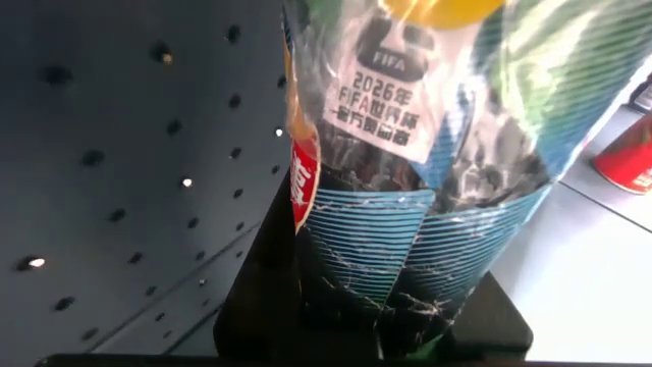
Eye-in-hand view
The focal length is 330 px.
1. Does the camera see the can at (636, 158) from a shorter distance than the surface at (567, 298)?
no
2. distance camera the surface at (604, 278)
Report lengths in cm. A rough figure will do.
30 cm
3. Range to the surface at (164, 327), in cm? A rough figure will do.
17 cm
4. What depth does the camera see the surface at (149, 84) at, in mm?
91 mm
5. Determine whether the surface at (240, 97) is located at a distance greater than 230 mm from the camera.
no
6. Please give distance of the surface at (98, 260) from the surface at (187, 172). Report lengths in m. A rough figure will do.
0.04 m
